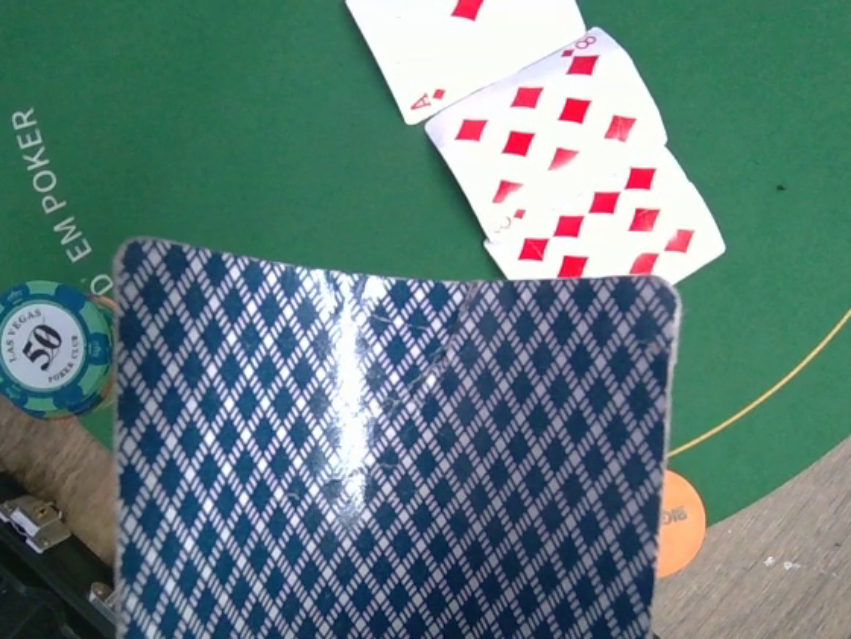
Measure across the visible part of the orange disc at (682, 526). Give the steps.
Physical size ≈ 3.8 cm
Opposite edges: (680, 569), (686, 481)
Apparent size = √((686 − 680)² + (569 − 481)²) = 88 px
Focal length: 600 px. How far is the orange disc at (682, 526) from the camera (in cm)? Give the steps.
Distance from the camera = focal length × physical size ÷ apparent size = 600 × 3.8 ÷ 88 = 25.9 cm
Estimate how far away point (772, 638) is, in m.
0.260
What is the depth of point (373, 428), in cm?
6.1
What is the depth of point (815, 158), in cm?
24.8
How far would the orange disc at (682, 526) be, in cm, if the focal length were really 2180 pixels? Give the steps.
Distance from the camera = focal length × physical size ÷ apparent size = 2180 × 3.8 ÷ 88 = 94.1 cm
